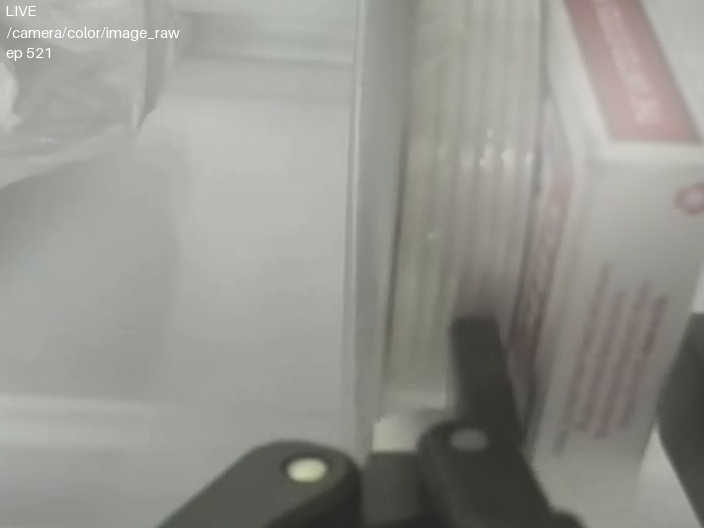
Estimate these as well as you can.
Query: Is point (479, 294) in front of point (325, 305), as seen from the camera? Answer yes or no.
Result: yes
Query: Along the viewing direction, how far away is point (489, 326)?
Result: Looks like 15.8 cm.
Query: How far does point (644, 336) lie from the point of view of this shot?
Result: Roughly 14.6 cm.
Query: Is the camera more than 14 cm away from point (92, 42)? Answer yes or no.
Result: yes
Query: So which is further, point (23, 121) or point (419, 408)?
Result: Point (23, 121) is deeper.
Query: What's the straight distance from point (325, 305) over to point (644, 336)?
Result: Looks like 13.2 cm.
